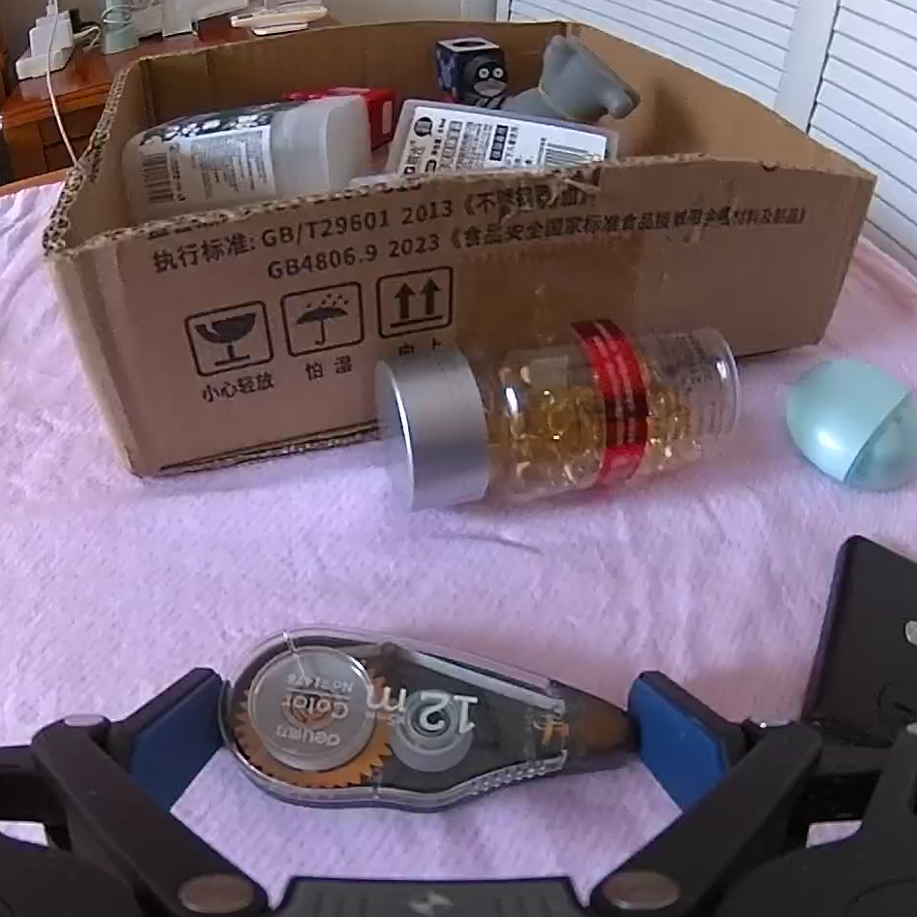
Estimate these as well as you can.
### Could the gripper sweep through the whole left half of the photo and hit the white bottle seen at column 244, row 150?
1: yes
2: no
1

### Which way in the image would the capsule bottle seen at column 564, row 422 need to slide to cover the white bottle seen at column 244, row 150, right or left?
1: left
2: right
1

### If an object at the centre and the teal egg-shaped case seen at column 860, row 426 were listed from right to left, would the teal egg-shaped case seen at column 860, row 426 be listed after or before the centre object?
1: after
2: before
2

